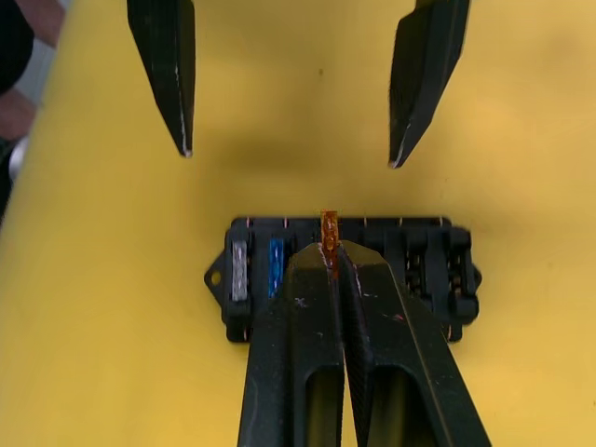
How far back from the lens is pixel column 448, row 247? -> 5.9 inches
Depth of pixel column 447, row 317 from the viewer? -> 5.7 inches
Give the range difference of pixel column 467, row 264 relative to pixel column 420, row 33. -> 1.4 inches
